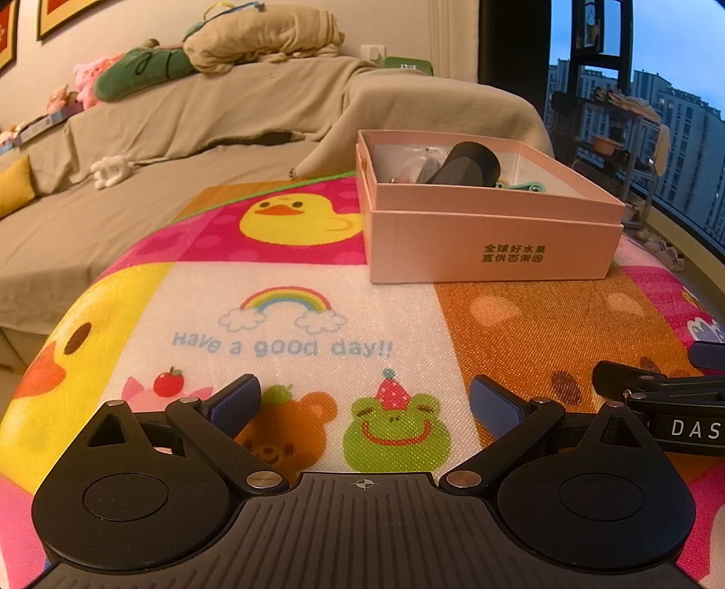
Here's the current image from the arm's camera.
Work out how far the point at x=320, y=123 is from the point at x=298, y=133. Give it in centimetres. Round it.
7

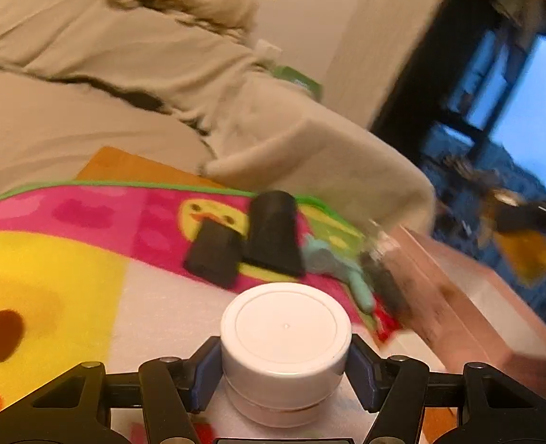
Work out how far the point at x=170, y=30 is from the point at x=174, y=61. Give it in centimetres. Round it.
9

